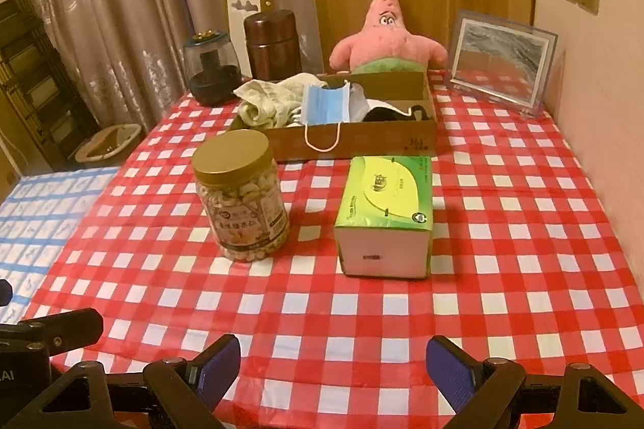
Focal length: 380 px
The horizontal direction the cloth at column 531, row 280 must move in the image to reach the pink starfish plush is left.
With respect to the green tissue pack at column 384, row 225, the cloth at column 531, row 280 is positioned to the right in the frame.
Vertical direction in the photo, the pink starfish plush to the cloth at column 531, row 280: down.
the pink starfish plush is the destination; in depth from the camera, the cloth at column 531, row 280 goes farther
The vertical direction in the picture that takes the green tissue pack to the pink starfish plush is up.
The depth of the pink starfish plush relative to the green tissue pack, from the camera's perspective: farther.
